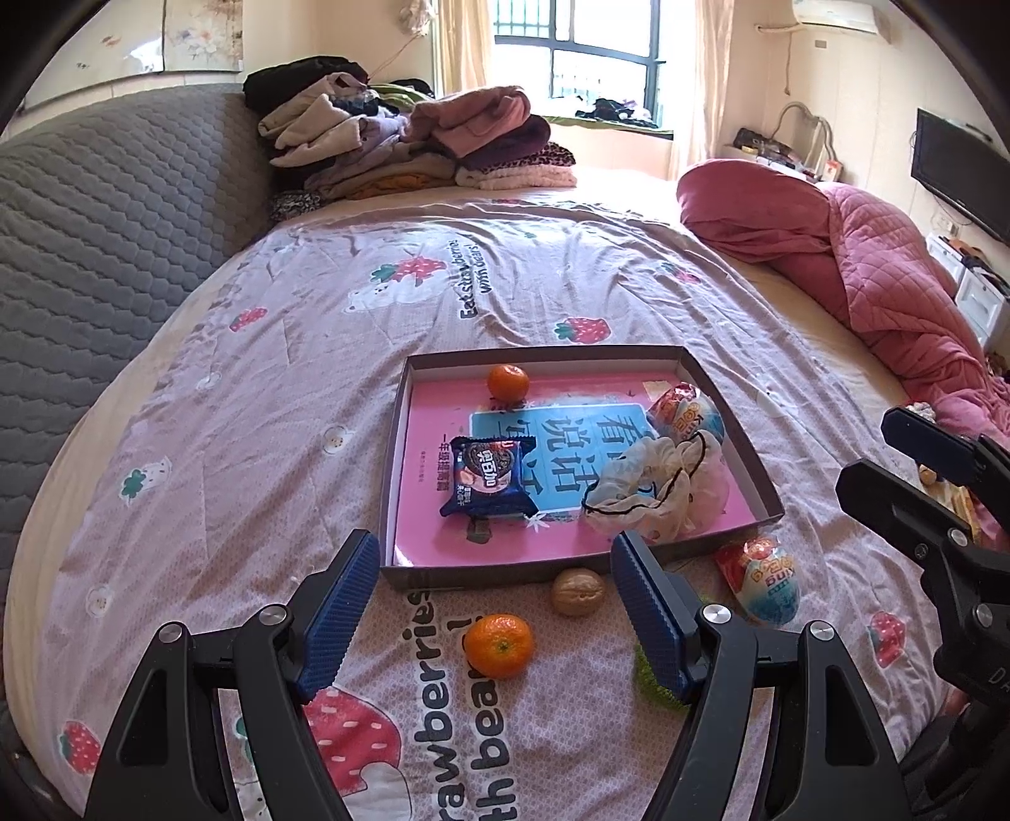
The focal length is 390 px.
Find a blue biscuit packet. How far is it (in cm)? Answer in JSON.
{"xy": [485, 466], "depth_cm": 28.7}
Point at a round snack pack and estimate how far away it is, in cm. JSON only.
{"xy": [759, 571], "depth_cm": 20.1}
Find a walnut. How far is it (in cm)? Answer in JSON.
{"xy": [576, 591], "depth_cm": 21.8}
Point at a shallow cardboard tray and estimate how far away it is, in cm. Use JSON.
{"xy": [671, 363], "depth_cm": 39.7}
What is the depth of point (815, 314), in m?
0.551
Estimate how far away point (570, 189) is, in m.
1.005
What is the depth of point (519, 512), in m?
0.285
